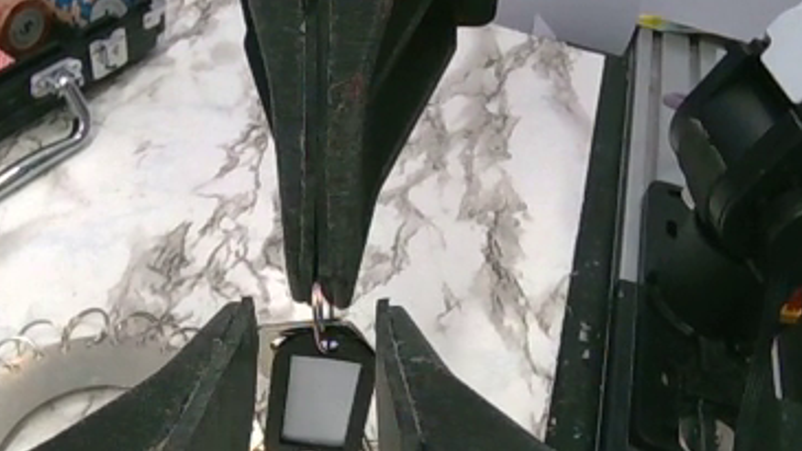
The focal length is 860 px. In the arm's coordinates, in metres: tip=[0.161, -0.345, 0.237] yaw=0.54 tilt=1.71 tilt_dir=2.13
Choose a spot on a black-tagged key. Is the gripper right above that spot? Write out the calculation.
Black-tagged key: pixel (324, 364)
Where the gripper would land: (296, 431)
Gap right in the picture ≈ 0.004 m
Gap up in the picture ≈ 0.008 m
Picture right, in the arm's axes = (cos(yaw), sin(yaw)) = (cos(0.54), sin(0.54)) = (0.858, 0.514)
Picture up, in the arm's axes = (-sin(yaw), cos(yaw)) = (-0.514, 0.858)
Move = gap right · picture right + gap up · picture up = 0.004 · (0.858, 0.514) + 0.008 · (-0.514, 0.858) = (-0.001, 0.009) m
Target = tip + move = (0.161, -0.345) + (-0.001, 0.009) = (0.160, -0.336) m
Length of the move = √((-0.001)² + 0.009²) = 0.009 m
Lined up (within 0.02 m)? 0.009 < 0.02, so yes
